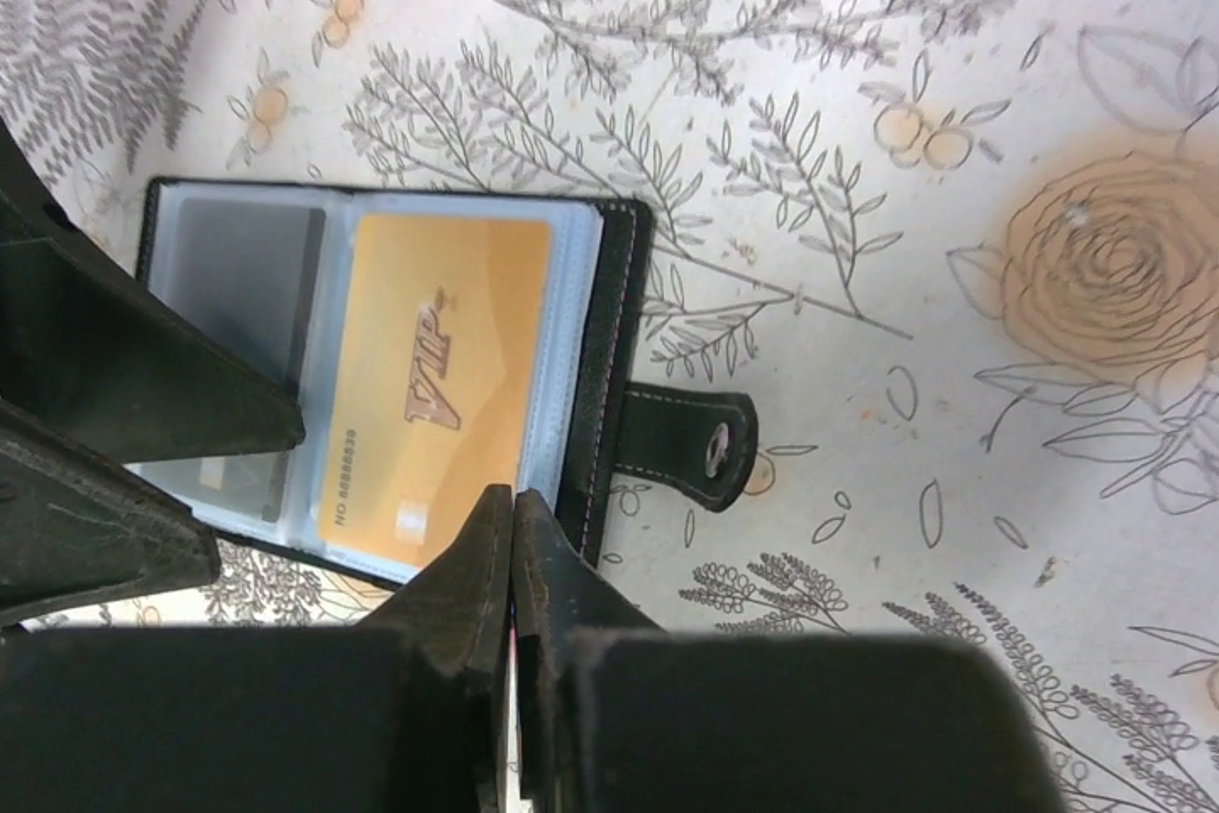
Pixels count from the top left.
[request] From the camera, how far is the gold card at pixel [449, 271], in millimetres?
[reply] That's 178 mm.
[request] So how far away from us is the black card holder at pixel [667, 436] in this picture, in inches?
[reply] I'd estimate 6.4 in.
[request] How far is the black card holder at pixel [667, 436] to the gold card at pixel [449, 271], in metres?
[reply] Approximately 0.065 m.
